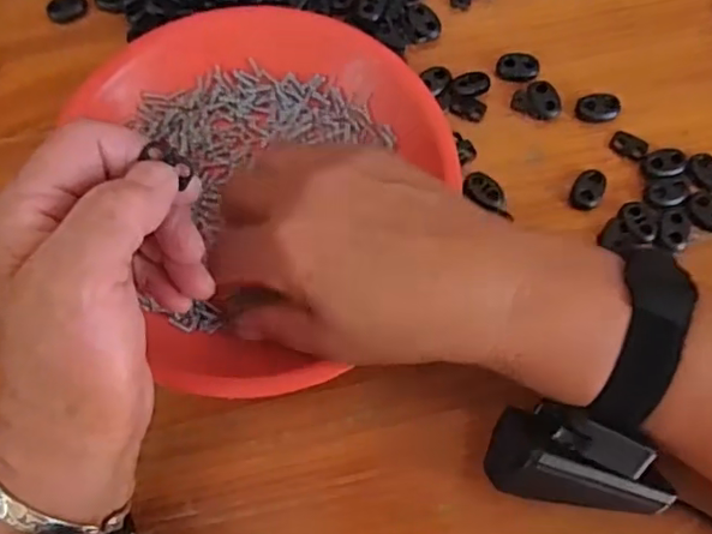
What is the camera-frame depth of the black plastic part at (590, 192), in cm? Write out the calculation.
Edge pixels: (588, 169), (588, 211)
True span parallel to the image plane ≈ 2.1 cm
Span in the image = 211 − 169 = 42 px
Focal length ≈ 670 px
Depth = focal length × true span / span in the image = 670 × 2.1 / 42 = 33.5 cm
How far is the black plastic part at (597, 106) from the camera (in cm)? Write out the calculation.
Edge pixels: (574, 108), (620, 108)
True span parallel to the image plane ≈ 2.4 cm
Span in the image = 620 − 574 = 46 px
Depth = focal length × true span / span in the image = 670 × 2.4 / 46 = 35.0 cm
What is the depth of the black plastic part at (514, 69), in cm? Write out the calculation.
Edge pixels: (495, 67), (539, 67)
True span parallel to the image plane ≈ 2.3 cm
Span in the image = 539 − 495 = 44 px
Depth = focal length × true span / span in the image = 670 × 2.3 / 44 = 35.0 cm
